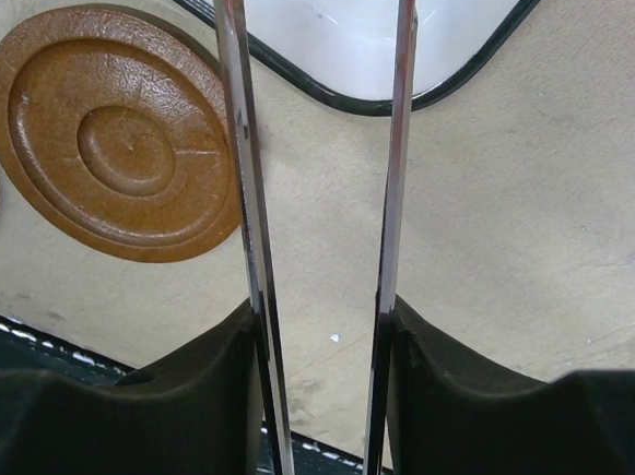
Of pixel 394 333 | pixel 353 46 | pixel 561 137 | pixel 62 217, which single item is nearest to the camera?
pixel 394 333

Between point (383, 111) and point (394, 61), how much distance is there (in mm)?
19

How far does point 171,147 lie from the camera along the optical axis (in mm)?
182

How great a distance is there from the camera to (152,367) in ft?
0.27

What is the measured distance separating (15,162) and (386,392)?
7.00 inches

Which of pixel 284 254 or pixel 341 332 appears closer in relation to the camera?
pixel 284 254

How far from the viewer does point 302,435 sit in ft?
0.99

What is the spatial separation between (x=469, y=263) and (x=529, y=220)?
1.37 inches

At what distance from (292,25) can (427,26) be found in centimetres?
4.7

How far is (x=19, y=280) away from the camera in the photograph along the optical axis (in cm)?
23.6

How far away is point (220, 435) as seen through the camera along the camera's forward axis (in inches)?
2.76

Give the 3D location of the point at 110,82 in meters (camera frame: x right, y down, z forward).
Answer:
(-0.078, -0.059, 0.165)

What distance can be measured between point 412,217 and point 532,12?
0.09 meters

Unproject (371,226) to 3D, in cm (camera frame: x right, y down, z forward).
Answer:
(2.5, -0.5, 20.4)

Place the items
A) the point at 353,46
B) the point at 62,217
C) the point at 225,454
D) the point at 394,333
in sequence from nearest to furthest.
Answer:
1. the point at 225,454
2. the point at 394,333
3. the point at 353,46
4. the point at 62,217

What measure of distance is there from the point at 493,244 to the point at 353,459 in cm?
20.6

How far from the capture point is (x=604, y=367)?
0.25 metres

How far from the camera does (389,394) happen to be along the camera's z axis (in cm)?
10.6

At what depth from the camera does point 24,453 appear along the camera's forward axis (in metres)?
0.03

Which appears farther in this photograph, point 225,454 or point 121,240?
point 121,240

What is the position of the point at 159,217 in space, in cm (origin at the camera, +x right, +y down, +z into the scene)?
(-7.2, -0.9, 19.8)

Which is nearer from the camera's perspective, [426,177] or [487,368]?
[487,368]

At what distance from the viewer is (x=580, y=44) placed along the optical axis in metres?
0.16
